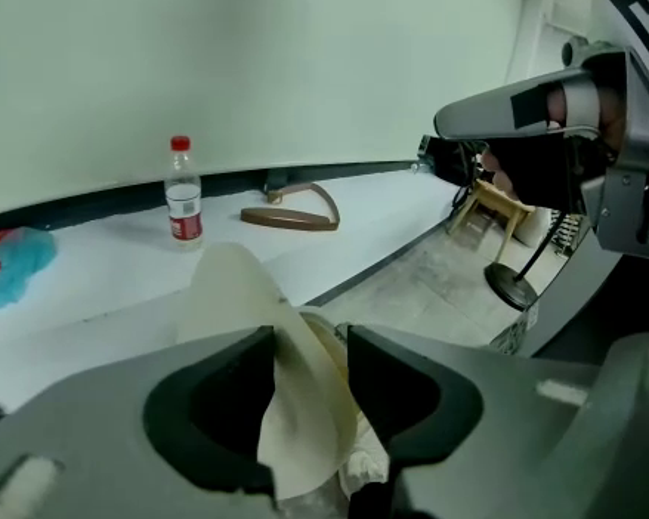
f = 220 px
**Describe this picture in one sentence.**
A gripper holds a pale, curved object in front of a white surface with a few items on it, while another mechanical device and a wooden stool can be seen to the right.

**From the camera's viewpoint, is point (x=448, y=124) closer in than point (x=414, y=275)?**
yes

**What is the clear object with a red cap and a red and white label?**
It is a plastic bottle.

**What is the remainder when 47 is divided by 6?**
The remainder is 5.

**Compute the depth of the brown belt at (x=291, y=218) in camera coordinates. Use metres. Answer in a sentence.**
The distance from the camera to the brown belt at (x=291, y=218) comes out to 0.546 m.

**How much is the distance from point (x=414, y=161) to point (x=448, y=124)? Use metres. Answer in a sentence.**
A straight line from point (x=414, y=161) to point (x=448, y=124) would be 1.210 m long.

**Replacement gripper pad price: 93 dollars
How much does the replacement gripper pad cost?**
The replacement gripper pad costs 93 dollars.

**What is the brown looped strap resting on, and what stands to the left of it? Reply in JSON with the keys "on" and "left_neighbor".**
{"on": "white surface", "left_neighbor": "bottle with a red cap"}

**Based on this photo, what's the distance between point (x=167, y=133) and the brown belt at (x=291, y=218)? Use metres. Answer in a sentence.**
Measured point to point, point (x=167, y=133) and the brown belt at (x=291, y=218) are 0.339 m apart.

